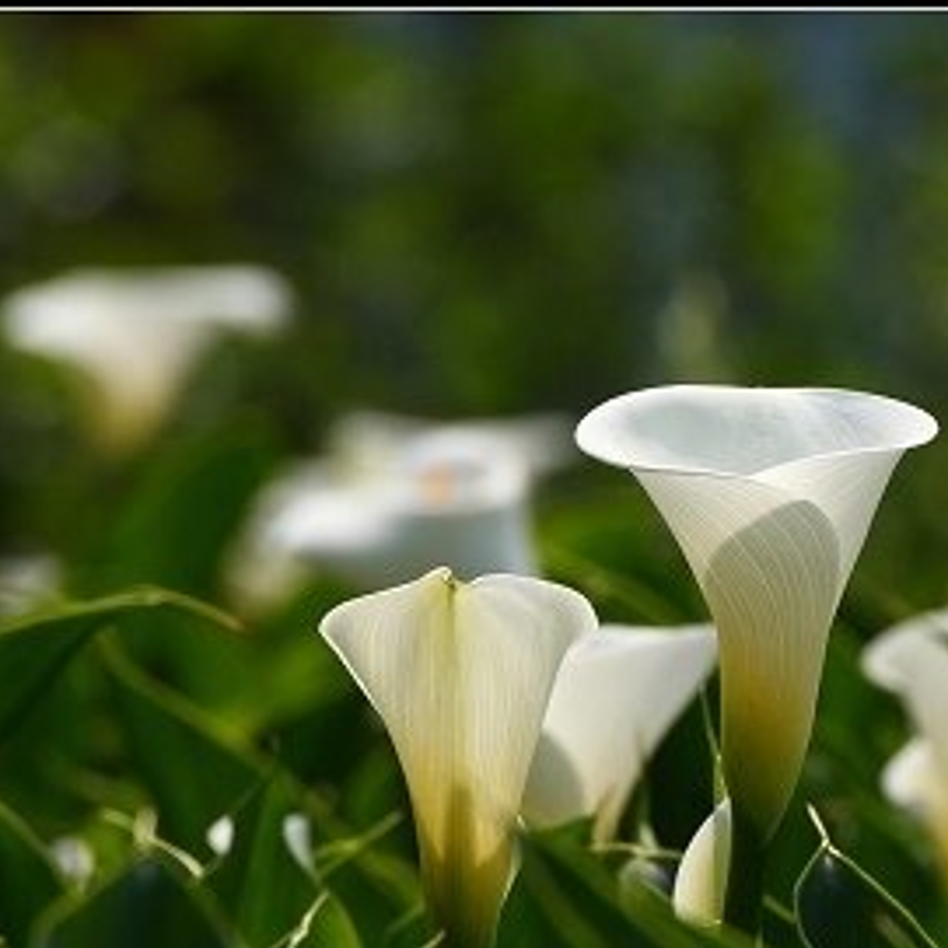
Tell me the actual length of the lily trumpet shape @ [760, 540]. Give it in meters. Approx. 0.14 meters.
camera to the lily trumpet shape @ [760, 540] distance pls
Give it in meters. Approx. 1.54 meters.
